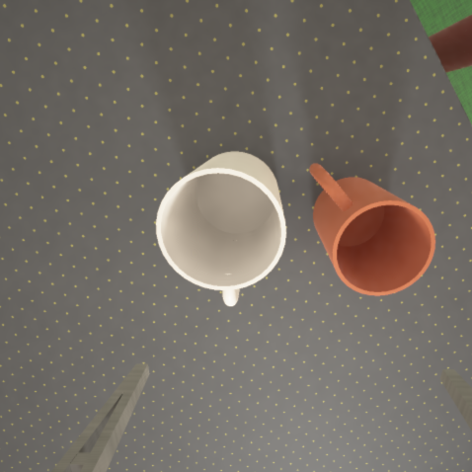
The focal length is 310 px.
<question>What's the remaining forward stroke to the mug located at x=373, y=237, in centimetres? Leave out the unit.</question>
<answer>22.7</answer>
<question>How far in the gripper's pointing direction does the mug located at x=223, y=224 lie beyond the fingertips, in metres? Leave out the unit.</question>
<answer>0.228</answer>
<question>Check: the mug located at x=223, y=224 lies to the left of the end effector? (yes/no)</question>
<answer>yes</answer>
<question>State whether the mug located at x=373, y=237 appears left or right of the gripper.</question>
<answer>right</answer>
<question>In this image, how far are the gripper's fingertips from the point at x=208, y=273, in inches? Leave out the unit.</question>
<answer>5.8</answer>
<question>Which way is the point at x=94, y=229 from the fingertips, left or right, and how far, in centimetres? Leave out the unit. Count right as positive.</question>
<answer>-19.0</answer>
